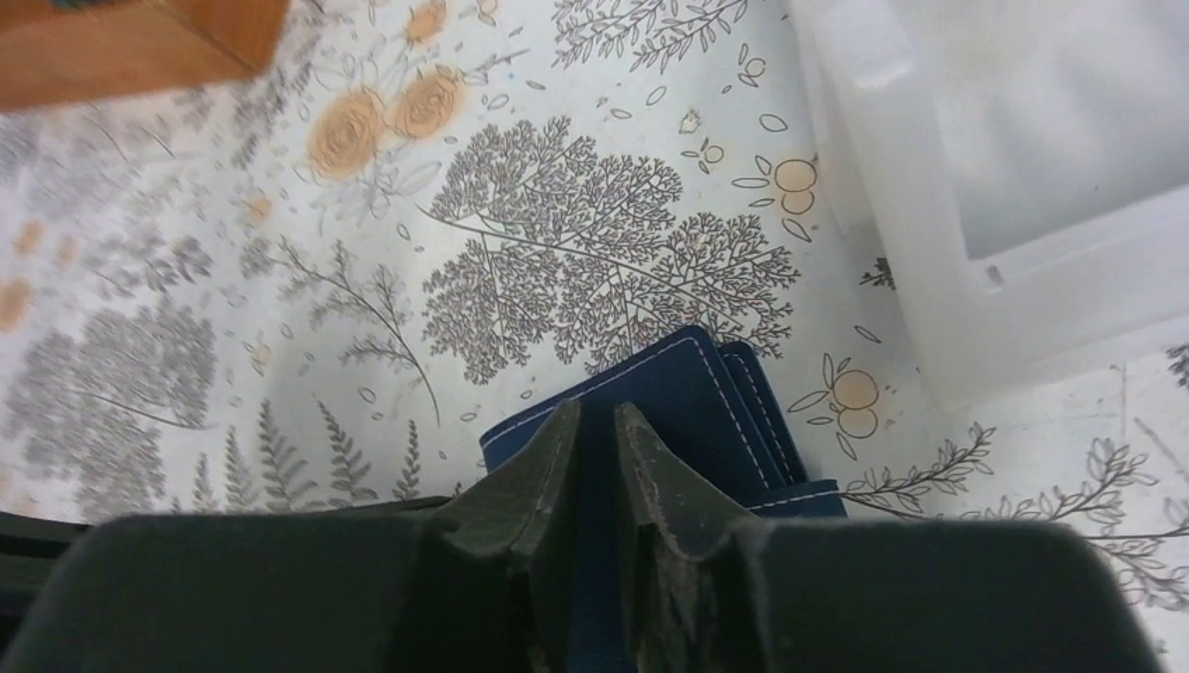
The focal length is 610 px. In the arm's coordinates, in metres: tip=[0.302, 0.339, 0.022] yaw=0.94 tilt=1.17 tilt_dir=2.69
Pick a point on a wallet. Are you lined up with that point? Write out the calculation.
Wallet: pixel (696, 384)
Spot straight below the gripper: (601, 419)
Offset right in the picture ≈ 0.023 m
Offset up in the picture ≈ 0.008 m
Picture right, in the arm's axes = (cos(yaw), sin(yaw)) = (cos(0.94), sin(0.94)) = (0.590, 0.808)
Picture up, in the arm's axes = (-sin(yaw), cos(yaw)) = (-0.808, 0.590)
Move = offset right * picture right + offset up * picture up = 0.023 * (0.590, 0.808) + 0.008 * (-0.808, 0.590) = (0.007, 0.023) m
Target = tip + move = (0.302, 0.339) + (0.007, 0.023) = (0.309, 0.362) m
Distance to move = sqrt(0.007^2 + 0.023^2) = 0.024 m
Lined up (within 0.02 m)? 0.024 >= 0.02, so no
